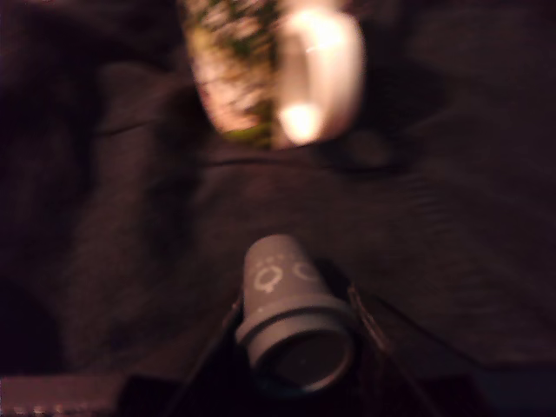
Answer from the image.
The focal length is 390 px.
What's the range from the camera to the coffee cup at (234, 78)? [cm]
16.0 cm
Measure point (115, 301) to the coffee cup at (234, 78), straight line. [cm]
9.8 cm
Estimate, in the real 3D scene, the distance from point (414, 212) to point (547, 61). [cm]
18.8 cm
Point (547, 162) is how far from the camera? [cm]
20.9 cm
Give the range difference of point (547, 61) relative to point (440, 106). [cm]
4.0 cm
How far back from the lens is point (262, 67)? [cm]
15.5 cm
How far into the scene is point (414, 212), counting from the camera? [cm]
18.2 cm
